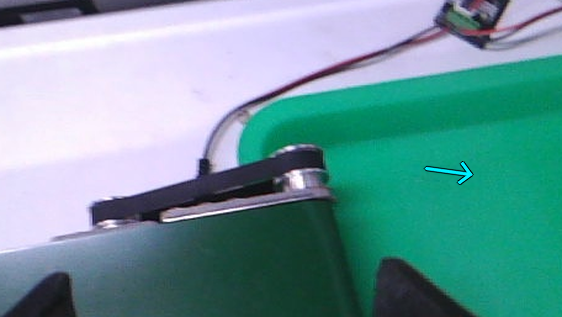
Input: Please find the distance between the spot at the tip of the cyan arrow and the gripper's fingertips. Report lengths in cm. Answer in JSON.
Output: {"answer_cm": 27}
